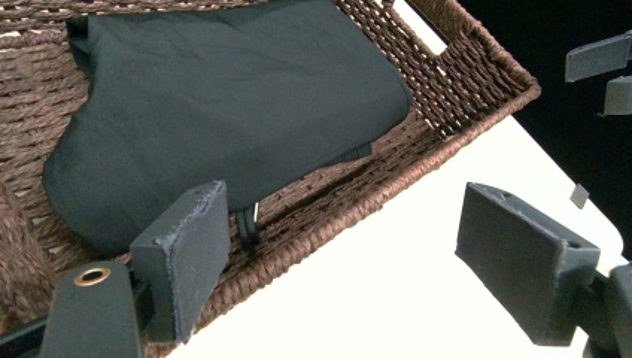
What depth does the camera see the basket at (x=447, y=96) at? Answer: 34.8 centimeters.
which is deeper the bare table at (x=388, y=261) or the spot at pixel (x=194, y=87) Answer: The bare table at (x=388, y=261).
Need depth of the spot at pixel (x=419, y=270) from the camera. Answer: 29.5 centimeters.
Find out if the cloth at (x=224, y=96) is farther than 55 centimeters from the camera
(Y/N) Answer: N.
